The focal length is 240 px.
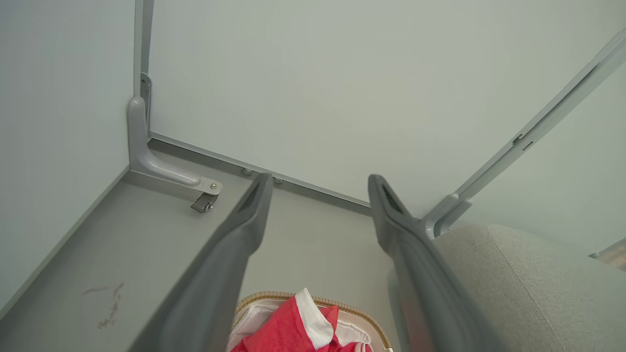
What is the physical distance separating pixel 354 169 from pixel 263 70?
381mm

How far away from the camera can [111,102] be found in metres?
0.382

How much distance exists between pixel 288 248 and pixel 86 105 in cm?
51.5

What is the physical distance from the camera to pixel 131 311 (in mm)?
406

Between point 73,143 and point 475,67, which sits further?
point 475,67

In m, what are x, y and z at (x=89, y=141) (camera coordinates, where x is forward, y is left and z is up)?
(0.361, 0.356, 0.042)

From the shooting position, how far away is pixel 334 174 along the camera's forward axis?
0.736 m

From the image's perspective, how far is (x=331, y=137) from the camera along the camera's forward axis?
0.652 m

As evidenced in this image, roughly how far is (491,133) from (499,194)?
285mm

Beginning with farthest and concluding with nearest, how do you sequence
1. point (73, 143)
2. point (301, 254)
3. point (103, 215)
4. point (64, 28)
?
point (301, 254), point (103, 215), point (73, 143), point (64, 28)

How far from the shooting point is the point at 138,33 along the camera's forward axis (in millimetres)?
381

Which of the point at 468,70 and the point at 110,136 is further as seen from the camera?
the point at 468,70

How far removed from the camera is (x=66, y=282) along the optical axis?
392 mm

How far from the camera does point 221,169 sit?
29.32 inches

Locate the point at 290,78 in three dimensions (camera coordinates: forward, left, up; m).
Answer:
(0.549, 0.053, 0.207)

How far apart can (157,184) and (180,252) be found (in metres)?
0.205

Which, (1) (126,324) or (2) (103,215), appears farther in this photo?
(2) (103,215)

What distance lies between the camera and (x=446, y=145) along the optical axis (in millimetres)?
682

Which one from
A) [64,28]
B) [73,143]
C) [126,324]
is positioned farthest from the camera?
[126,324]

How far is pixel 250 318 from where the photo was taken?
37.8 cm

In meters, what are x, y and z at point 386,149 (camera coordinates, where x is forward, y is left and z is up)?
(0.683, -0.208, 0.054)

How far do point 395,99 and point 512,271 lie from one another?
0.436 meters

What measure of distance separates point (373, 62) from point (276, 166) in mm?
382
